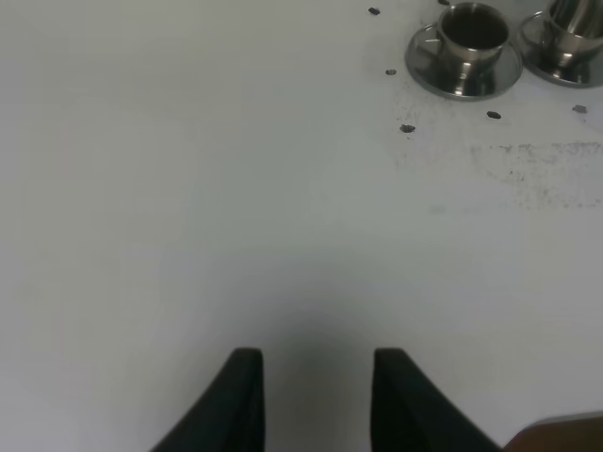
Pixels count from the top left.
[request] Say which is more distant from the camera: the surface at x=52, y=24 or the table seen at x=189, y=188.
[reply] surface at x=52, y=24
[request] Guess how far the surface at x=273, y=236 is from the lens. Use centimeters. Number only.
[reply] 38.9
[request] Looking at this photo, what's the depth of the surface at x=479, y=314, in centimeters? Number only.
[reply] 36.1
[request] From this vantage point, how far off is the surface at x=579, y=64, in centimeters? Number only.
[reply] 48.1
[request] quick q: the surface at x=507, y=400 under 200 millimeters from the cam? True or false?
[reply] False.
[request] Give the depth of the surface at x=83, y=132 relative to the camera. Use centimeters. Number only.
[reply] 43.5
